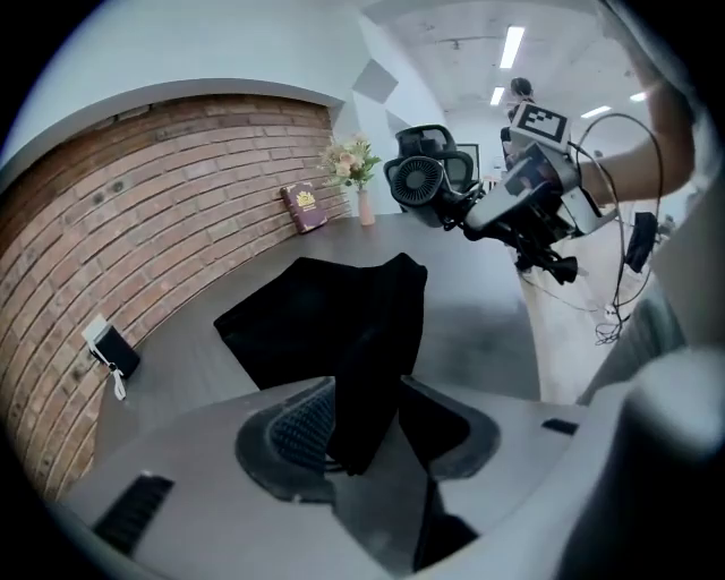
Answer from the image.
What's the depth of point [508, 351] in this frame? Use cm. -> Roughly 13.1 cm.
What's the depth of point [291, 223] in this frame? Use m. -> Roughly 0.742 m.
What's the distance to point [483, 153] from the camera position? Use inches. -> Roughly 116.2 in.
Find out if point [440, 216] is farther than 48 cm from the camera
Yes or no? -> No.
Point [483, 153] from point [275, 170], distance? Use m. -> Roughly 4.870 m.
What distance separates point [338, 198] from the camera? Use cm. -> Roughly 97.3 cm.
